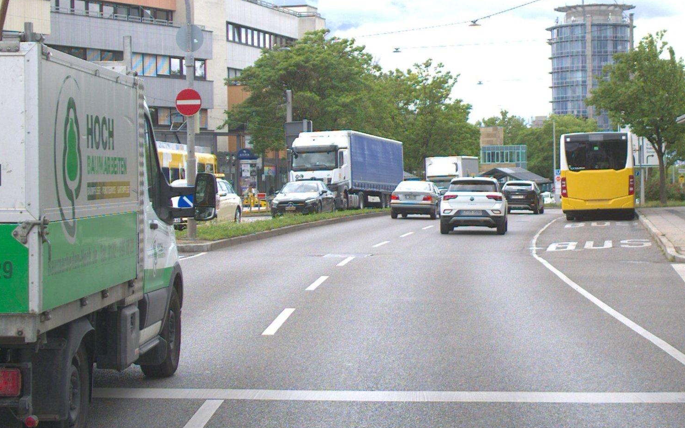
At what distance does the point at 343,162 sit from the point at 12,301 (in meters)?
69.2

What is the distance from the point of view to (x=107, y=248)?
835 cm

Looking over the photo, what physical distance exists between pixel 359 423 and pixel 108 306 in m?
2.03

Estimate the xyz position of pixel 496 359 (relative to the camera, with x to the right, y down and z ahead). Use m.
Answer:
(1.29, 1.21, 13.21)

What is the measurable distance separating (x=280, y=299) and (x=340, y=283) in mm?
2851

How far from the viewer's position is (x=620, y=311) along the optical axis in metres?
17.7

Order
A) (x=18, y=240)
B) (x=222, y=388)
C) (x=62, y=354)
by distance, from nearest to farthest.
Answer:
(x=18, y=240)
(x=62, y=354)
(x=222, y=388)

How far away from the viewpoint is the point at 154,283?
10583mm

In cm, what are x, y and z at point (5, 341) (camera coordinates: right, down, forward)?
(-135, 51, 637)

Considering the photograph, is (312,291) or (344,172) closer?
(312,291)

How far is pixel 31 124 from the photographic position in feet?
22.0

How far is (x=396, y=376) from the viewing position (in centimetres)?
1215

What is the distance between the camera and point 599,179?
54.7m

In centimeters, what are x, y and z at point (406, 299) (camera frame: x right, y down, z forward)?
(78, 103, 1914)

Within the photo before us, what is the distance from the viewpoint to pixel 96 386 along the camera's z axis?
9126mm

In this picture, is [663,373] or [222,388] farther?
[663,373]

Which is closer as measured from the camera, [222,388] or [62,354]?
[62,354]

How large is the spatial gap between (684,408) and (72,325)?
4.59 m

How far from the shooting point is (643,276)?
2377 cm

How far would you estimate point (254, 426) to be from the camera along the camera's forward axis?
976 centimetres

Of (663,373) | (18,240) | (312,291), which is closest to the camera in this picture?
(18,240)

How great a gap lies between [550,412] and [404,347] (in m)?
3.95

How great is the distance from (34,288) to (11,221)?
0.44 metres
